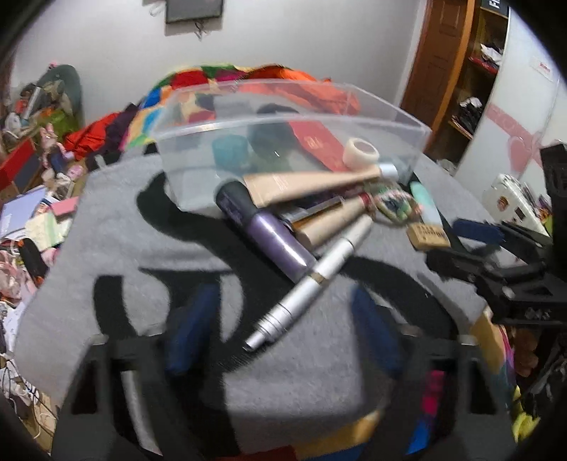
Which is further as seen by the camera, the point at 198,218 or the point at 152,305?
the point at 198,218

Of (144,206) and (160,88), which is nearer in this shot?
(144,206)

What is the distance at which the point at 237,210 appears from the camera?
0.465 ft

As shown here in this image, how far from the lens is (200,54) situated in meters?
1.14

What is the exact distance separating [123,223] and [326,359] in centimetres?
18.6

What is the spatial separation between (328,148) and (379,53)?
89.56 inches

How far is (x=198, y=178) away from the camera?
0.15 m

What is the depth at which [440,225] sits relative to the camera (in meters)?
0.17

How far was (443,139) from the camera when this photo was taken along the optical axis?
1.14 metres

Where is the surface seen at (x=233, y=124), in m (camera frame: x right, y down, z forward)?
(-0.033, -0.069, 0.129)

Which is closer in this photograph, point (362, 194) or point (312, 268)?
point (312, 268)

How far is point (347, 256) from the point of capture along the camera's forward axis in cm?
14.4

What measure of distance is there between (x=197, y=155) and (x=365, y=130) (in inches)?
5.35

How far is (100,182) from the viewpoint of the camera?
0.610ft

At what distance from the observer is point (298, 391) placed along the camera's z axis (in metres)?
0.09

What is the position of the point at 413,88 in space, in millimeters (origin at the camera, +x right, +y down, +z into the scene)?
(1371, -1481, 1645)

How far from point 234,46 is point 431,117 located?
73.60 inches

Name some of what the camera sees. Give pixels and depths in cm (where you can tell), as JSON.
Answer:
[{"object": "purple tube", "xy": [265, 231], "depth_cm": 13.4}, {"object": "wooden wardrobe", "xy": [461, 70]}, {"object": "silver pen", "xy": [311, 277], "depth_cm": 12.4}]
